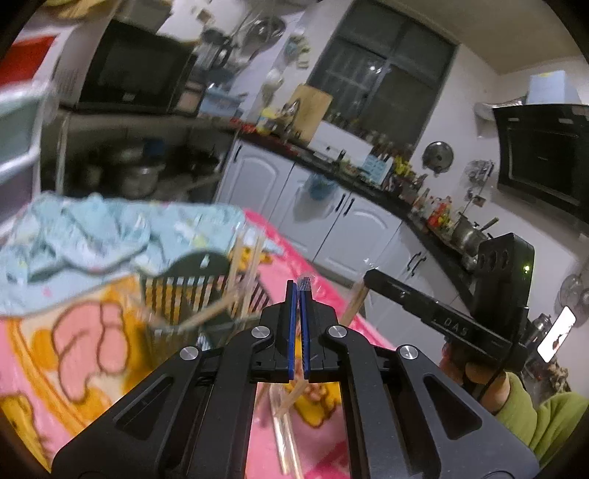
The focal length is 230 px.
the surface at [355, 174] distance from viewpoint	1.72m
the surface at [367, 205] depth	1.43m
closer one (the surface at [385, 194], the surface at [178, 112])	The surface at [178, 112]
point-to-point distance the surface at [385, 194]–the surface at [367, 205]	0.39m
